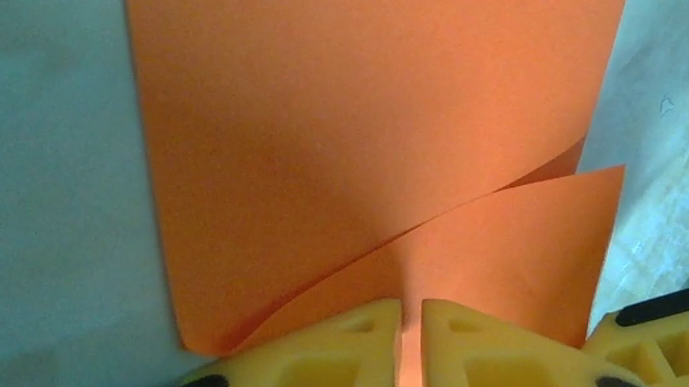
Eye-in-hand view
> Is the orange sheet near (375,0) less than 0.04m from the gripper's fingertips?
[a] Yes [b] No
b
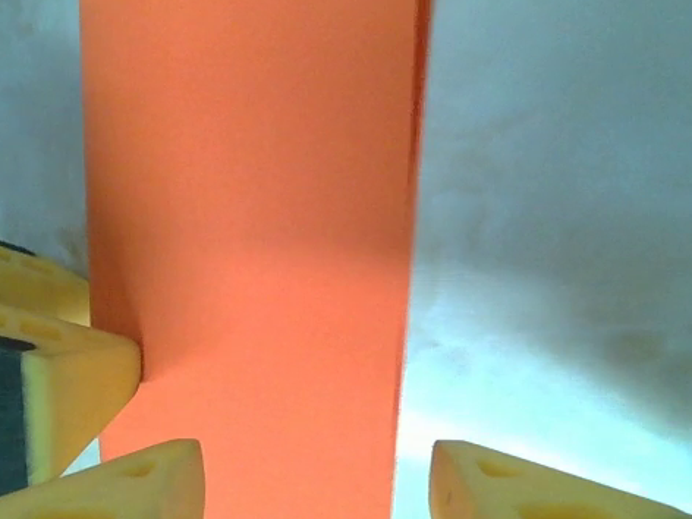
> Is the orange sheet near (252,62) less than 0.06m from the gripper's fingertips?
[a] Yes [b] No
b
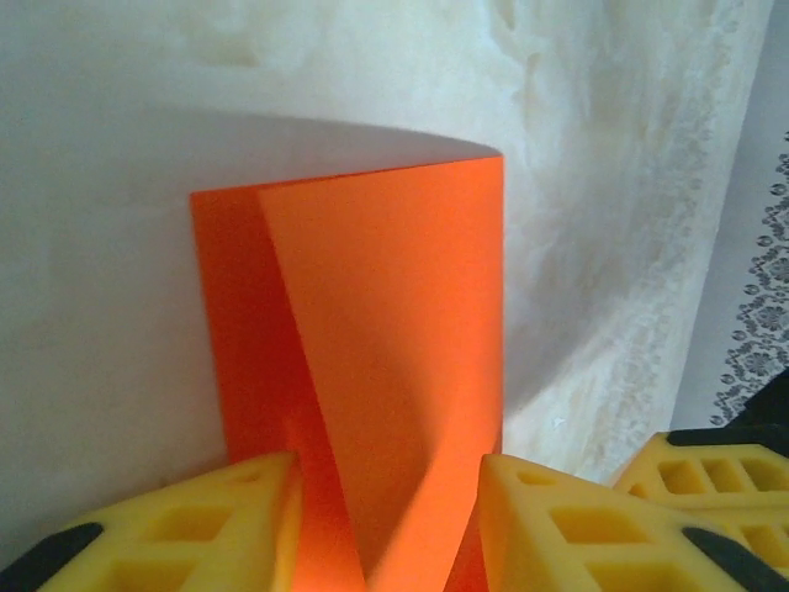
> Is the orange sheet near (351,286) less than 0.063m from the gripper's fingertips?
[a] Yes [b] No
a
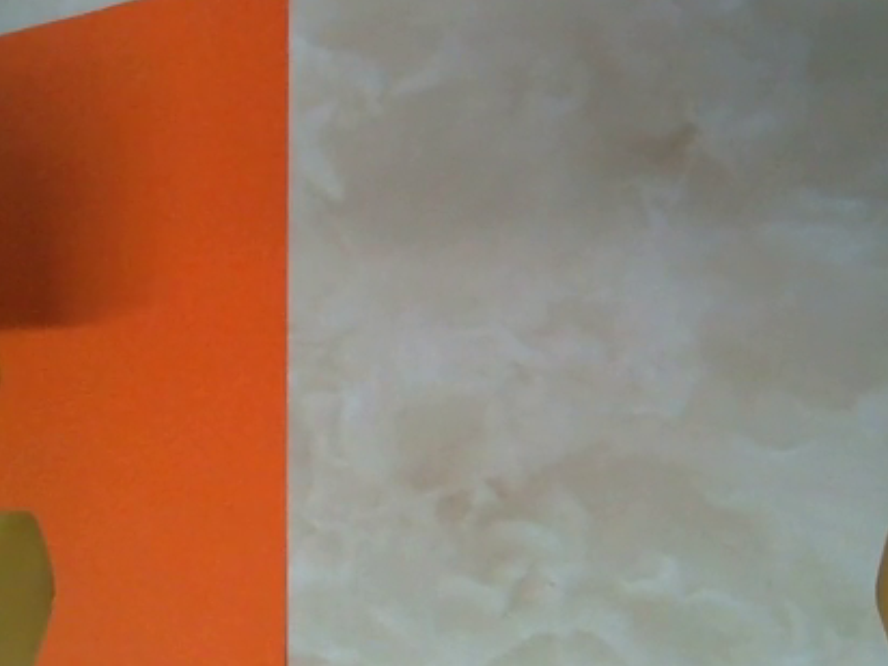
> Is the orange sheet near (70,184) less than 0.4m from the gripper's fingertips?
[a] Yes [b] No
a
